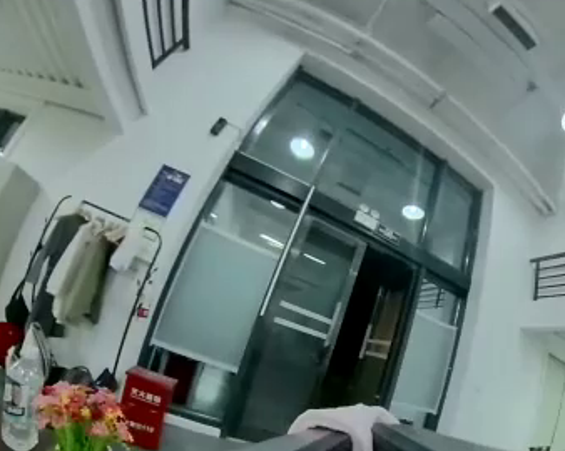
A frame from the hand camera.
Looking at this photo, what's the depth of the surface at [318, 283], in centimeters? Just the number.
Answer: 261.4
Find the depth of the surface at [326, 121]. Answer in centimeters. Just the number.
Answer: 351.3
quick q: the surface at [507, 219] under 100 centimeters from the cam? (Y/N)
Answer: N
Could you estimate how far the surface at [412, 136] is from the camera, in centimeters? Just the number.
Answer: 364.2
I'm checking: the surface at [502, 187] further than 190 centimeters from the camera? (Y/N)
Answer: Y
